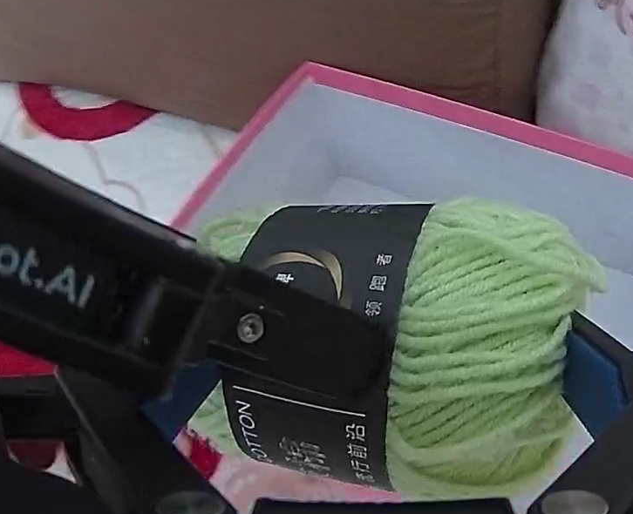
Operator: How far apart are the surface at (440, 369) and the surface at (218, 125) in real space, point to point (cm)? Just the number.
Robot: 42
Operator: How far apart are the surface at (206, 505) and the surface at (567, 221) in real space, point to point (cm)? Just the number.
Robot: 35
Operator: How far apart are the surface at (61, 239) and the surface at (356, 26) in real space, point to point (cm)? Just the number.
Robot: 33
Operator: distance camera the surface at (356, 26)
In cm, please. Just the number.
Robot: 36
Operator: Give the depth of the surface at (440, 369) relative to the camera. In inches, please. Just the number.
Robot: 5
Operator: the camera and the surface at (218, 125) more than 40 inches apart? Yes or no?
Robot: no
